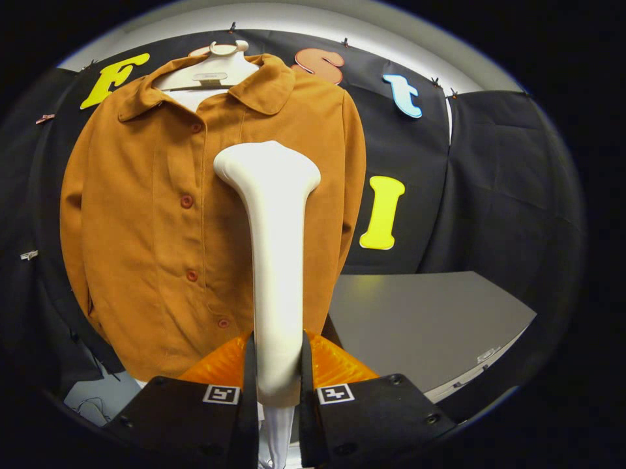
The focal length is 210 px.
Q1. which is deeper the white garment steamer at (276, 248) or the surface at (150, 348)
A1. The surface at (150, 348) is the more distant one.

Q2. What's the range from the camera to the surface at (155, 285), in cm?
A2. Looks like 20.6 cm.

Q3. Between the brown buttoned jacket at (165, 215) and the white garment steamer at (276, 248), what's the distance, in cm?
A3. The distance is about 16.3 cm.

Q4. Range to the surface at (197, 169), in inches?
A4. Roughly 7.8 in from the viewpoint.

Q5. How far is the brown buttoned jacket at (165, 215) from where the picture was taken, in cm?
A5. It's about 19.8 cm away.

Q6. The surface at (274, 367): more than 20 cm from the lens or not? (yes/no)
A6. no

